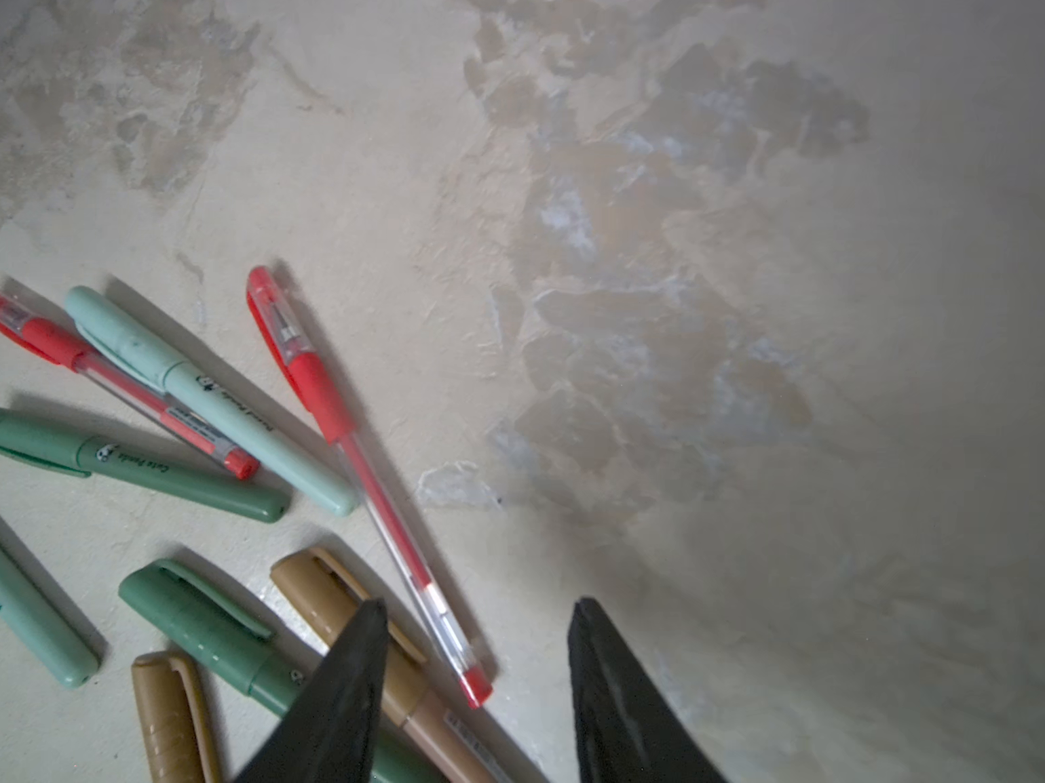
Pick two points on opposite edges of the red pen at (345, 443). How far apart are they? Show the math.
True size ≈ 14.9 cm
Opposite edges: (249, 274), (488, 696)
Size in the image = √((488 − 249)² + (696 − 274)²) = 485 px
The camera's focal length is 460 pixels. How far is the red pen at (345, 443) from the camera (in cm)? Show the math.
Distance from the camera = focal length × true size ÷ size in the image = 460 × 14.9 ÷ 485 = 14.1 cm
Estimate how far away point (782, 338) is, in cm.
13.2
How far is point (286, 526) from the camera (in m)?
0.157
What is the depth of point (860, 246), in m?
0.131
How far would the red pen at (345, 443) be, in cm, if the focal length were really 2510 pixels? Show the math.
Distance from the camera = focal length × true size ÷ size in the image = 2510 × 14.9 ÷ 485 = 77.1 cm
